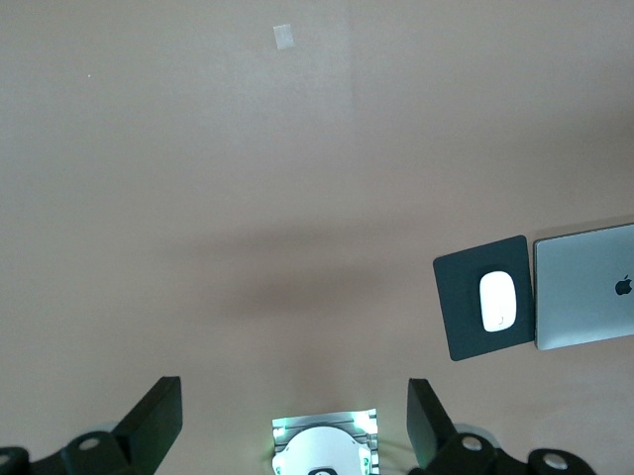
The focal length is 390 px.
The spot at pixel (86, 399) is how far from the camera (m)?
0.678 metres
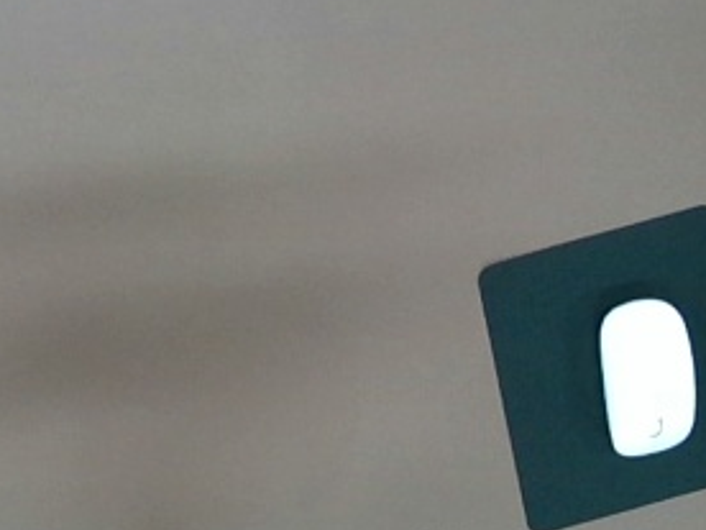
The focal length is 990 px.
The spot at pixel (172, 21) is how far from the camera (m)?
0.573 metres
